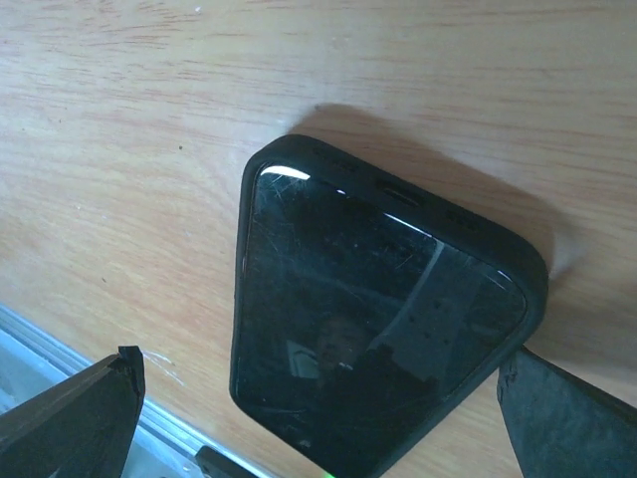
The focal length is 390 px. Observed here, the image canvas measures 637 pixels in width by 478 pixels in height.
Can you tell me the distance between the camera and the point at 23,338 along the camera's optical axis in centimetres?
46.0

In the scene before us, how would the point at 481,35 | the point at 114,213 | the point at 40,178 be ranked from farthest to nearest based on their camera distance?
the point at 40,178 > the point at 114,213 > the point at 481,35

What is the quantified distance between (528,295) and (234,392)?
0.432ft

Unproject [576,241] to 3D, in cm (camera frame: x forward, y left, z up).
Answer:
(7.8, -5.2, -0.1)

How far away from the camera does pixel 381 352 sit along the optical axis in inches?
4.15

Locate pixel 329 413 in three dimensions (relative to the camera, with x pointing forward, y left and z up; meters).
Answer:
(0.137, -0.005, -0.062)

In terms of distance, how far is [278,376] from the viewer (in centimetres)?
14.2

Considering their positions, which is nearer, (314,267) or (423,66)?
(423,66)

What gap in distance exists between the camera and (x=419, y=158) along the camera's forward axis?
86 mm

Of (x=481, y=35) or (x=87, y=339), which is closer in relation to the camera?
(x=481, y=35)

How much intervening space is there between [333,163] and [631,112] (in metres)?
0.053

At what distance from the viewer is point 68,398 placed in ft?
0.225

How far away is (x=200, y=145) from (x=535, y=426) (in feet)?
0.372

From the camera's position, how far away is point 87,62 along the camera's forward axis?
0.128 meters

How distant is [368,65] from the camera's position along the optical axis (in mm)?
80

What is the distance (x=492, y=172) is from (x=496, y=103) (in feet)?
0.046

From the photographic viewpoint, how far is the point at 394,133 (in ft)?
0.280

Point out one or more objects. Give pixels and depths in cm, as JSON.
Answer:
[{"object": "cased phone", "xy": [378, 329], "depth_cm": 10.1}]
